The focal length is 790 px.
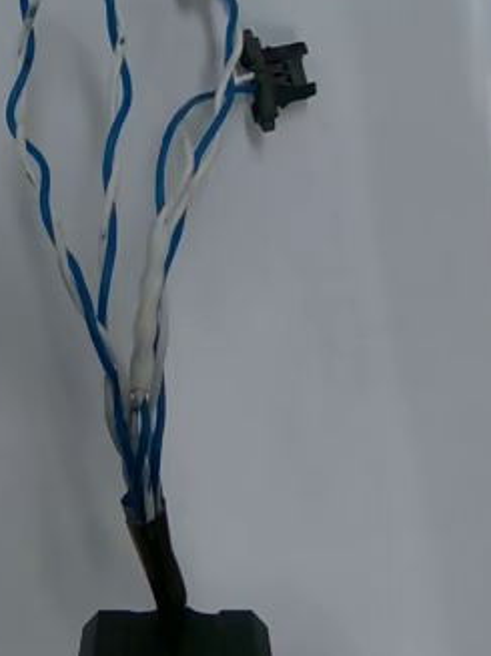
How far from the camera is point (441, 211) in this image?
0.135m

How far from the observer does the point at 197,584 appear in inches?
5.96

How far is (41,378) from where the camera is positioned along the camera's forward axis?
0.434ft

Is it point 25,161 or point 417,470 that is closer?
point 25,161

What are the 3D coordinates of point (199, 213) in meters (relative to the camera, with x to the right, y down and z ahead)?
(-0.008, -0.019, 0.128)

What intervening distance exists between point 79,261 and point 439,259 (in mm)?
61

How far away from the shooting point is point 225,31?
11.8 cm

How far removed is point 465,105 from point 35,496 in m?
0.099

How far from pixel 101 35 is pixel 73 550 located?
9.0 cm

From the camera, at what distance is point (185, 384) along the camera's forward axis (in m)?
0.137

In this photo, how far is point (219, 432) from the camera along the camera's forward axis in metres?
0.142

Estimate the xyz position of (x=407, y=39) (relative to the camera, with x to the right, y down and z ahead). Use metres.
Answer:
(0.026, -0.046, 0.124)

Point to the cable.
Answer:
(113, 213)

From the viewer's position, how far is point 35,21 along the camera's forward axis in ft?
0.370

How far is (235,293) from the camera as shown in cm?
13.3

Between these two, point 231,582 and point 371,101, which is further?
point 231,582

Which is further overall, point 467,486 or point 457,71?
point 467,486
